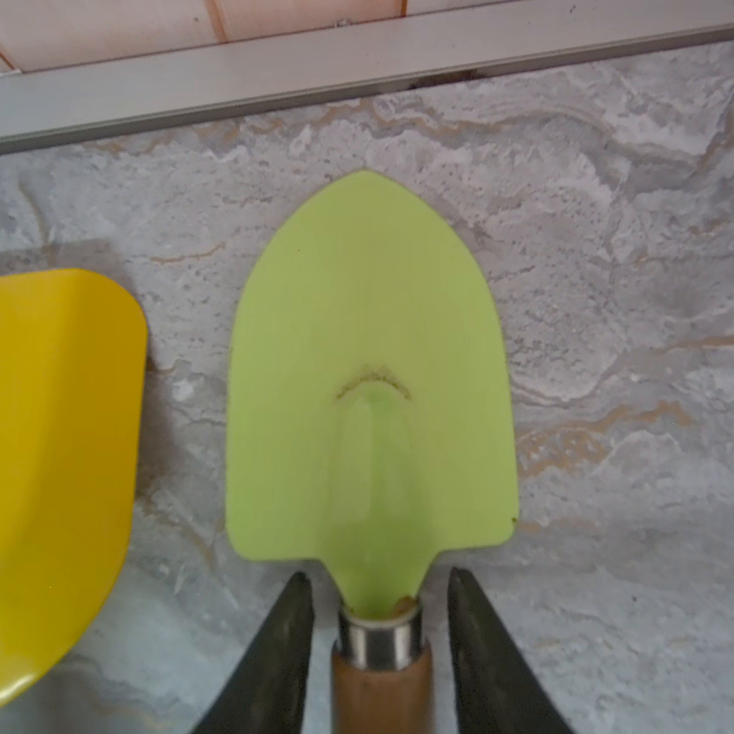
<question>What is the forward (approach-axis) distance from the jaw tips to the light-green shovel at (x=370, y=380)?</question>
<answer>That'd be 2.3 centimetres.</answer>
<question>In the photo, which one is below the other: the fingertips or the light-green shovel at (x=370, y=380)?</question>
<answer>The fingertips appear below the light-green shovel at (x=370, y=380) in the photo.</answer>
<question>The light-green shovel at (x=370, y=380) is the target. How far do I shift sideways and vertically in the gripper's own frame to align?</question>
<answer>You'd move 0.4 centimetres to the left and 4.1 centimetres up.</answer>
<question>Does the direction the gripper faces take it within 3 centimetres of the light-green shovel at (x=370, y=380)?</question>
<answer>Nope.</answer>
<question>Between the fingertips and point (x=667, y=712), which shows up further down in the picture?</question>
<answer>Point (x=667, y=712) is further down in the picture.</answer>
